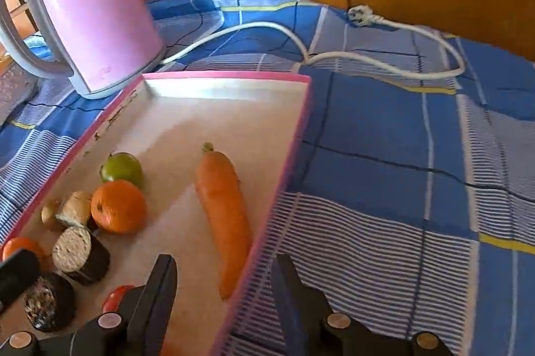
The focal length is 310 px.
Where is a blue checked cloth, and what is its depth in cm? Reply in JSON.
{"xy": [463, 209], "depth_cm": 16.9}
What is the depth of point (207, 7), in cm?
43.1
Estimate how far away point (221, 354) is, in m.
0.150
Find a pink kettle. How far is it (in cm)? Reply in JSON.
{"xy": [93, 18], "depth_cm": 29.9}
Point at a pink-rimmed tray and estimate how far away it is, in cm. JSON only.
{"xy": [253, 115], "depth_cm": 26.8}
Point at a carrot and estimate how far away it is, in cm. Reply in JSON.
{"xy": [220, 195], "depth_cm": 18.9}
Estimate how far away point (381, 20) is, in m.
0.336
